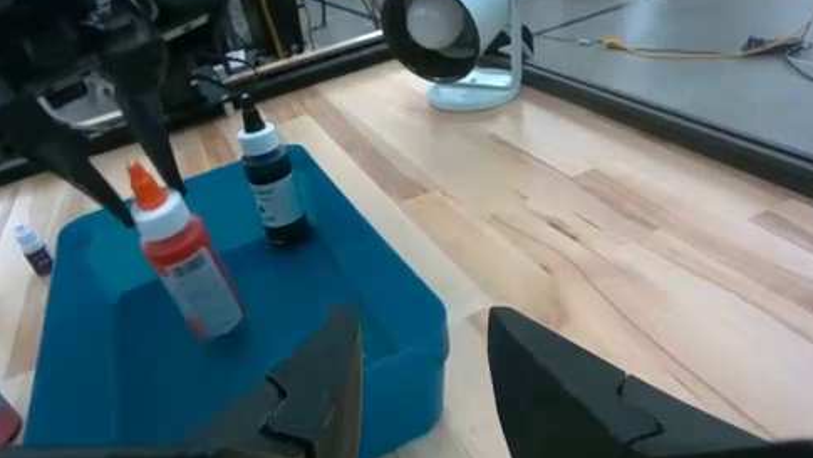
Q: Would shifting the gripper slightly leftward, as seen by the camera, bring it nearer to the white cap at (258, 141)?
A: yes
Q: If this photo were rotated 360 degrees, which side would the white cap at (258, 141) be on, right or left?
A: left
